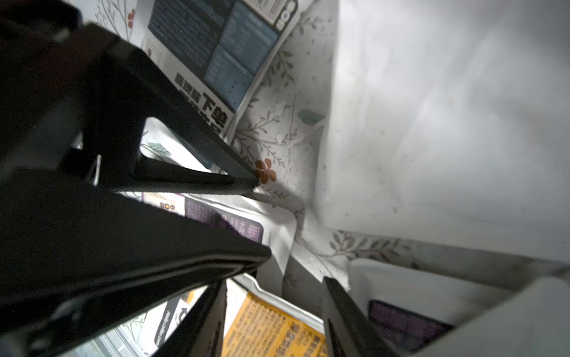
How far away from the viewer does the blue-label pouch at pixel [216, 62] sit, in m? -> Approximately 0.115 meters.
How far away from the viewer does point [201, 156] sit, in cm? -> 13.0 centimeters.
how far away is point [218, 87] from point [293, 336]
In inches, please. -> Just about 5.6 inches.
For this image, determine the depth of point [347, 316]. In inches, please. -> 2.8 inches.
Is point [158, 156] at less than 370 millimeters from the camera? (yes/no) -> yes
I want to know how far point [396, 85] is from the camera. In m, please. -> I'd estimate 0.080 meters.
